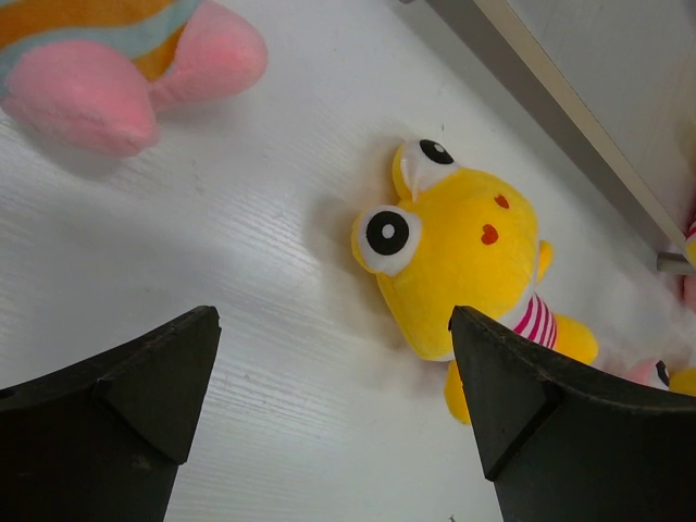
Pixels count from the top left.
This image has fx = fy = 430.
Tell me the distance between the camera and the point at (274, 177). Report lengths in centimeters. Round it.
23

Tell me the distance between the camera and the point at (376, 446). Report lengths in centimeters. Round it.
30

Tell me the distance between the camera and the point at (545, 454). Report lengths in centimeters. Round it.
8

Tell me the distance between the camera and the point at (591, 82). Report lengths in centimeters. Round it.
27

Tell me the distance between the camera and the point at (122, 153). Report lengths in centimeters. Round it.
13

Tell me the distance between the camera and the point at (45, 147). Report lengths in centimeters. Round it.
18

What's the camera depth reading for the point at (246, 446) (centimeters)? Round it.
25

